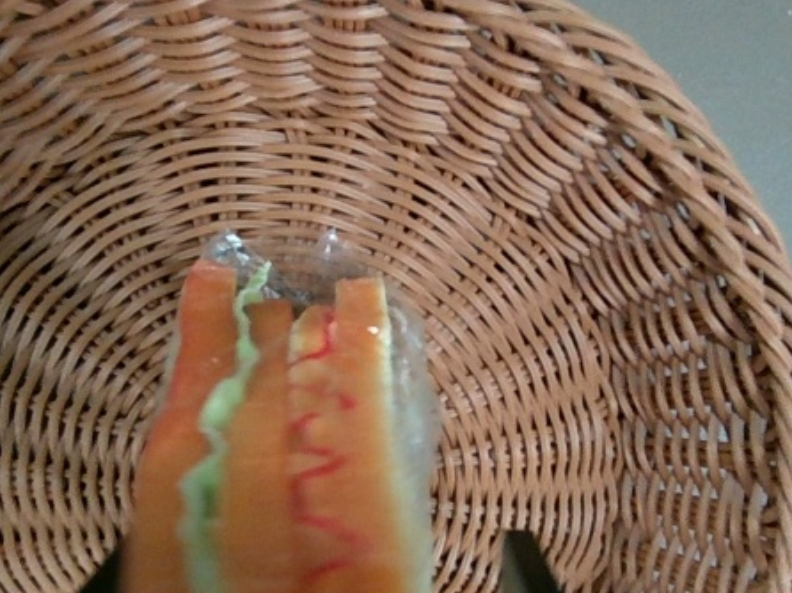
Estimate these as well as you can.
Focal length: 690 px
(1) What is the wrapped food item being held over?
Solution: The inside of a woven basket
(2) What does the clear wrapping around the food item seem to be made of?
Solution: It seems to be made of thin clear plastic.
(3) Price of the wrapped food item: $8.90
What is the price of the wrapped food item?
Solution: The wrapped food item costs $8.90.
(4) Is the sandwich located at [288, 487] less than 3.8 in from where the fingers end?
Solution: yes
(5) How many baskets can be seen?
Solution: There is one basket.
